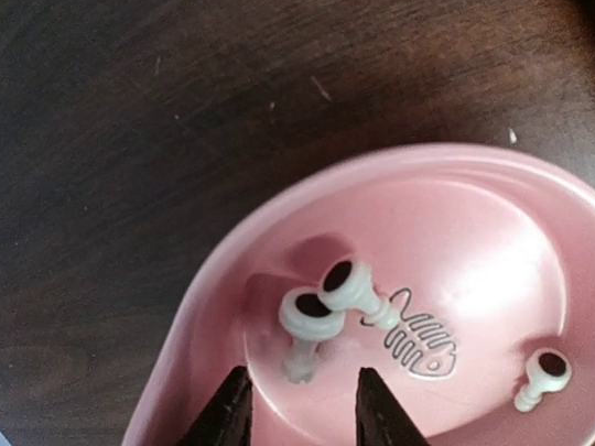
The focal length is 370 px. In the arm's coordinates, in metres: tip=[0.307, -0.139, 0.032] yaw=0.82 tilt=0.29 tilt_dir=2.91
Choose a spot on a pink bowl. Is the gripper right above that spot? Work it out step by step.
Pink bowl: at (487, 242)
Spot straight below the gripper: (310, 360)
Gap right in the picture ≈ 0.049 m
Gap up in the picture ≈ 0.039 m
Picture right, in the arm's axes = (cos(yaw), sin(yaw)) = (cos(0.82), sin(0.82)) = (0.682, 0.731)
Picture up, in the arm's axes = (-sin(yaw), cos(yaw)) = (-0.731, 0.682)
Move = gap right × picture right + gap up × picture up = 0.049 × (0.682, 0.731) + 0.039 × (-0.731, 0.682) = (0.005, 0.062) m
Target = tip + move = (0.307, -0.139) + (0.005, 0.062) = (0.312, -0.077) m
Length of the move = √(0.005² + 0.062²) = 0.062 m
Lined up (within 0.02 m)? 0.062 ≥ 0.02, so no
